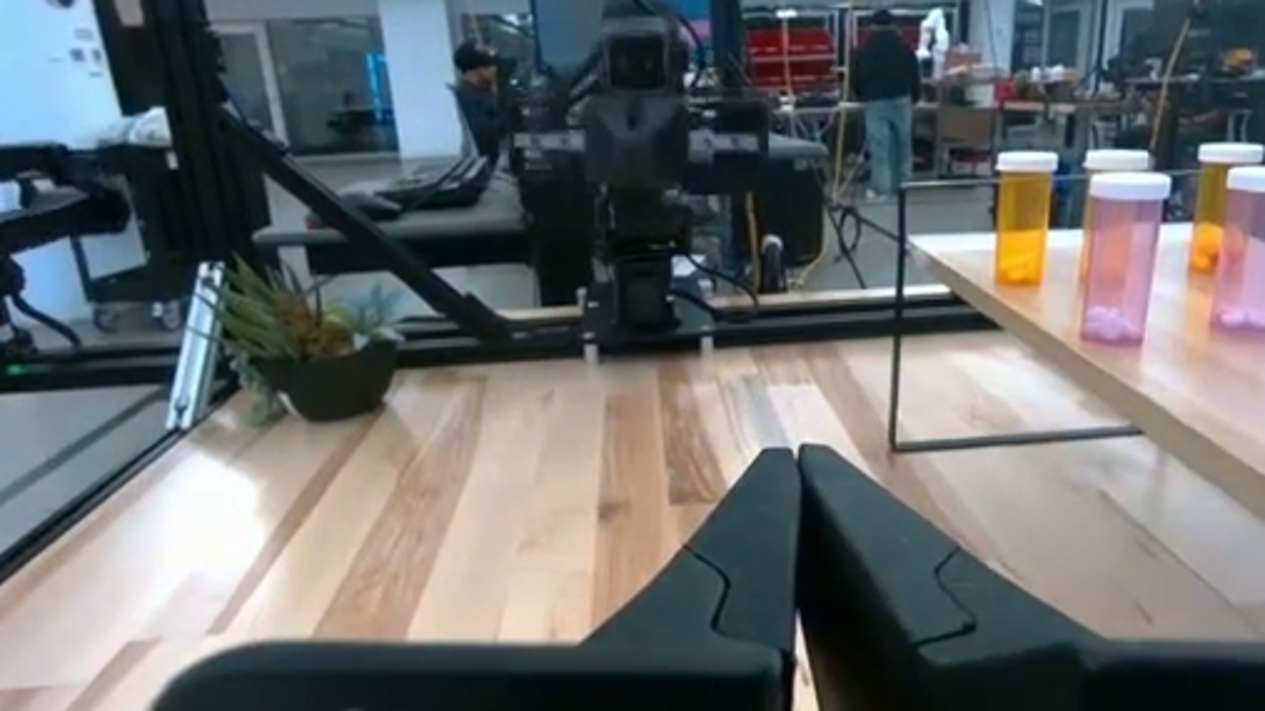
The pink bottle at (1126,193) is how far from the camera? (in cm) 28.8 cm
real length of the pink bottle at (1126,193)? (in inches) 2.5 in
